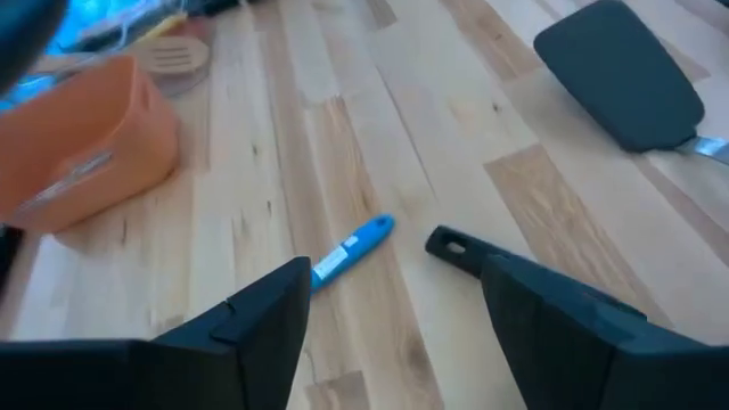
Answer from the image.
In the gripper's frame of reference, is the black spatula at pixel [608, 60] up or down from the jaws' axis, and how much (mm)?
Up by 66 millimetres
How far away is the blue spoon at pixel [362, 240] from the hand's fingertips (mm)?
162 millimetres
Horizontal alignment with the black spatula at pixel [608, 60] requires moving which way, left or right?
Right
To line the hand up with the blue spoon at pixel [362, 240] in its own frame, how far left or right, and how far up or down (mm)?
Left by 14 millimetres; down by 59 millimetres
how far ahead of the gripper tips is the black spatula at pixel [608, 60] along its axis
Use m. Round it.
0.19 metres
